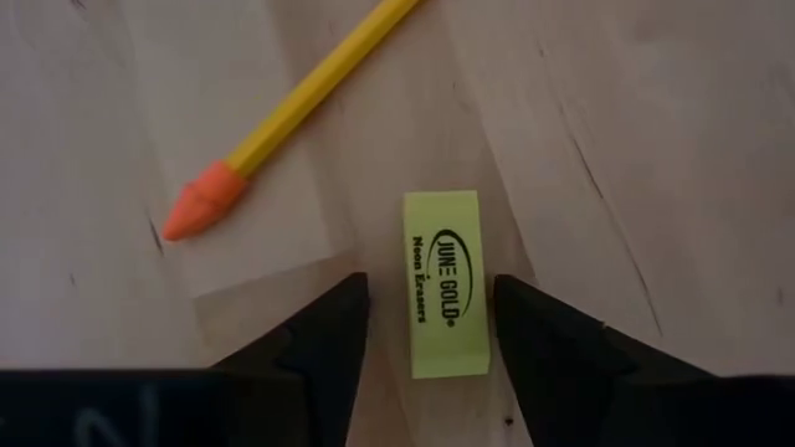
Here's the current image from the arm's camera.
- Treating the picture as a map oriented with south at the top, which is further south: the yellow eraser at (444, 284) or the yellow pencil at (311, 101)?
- The yellow pencil
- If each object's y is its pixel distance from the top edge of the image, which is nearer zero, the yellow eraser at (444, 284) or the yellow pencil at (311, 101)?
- The yellow pencil
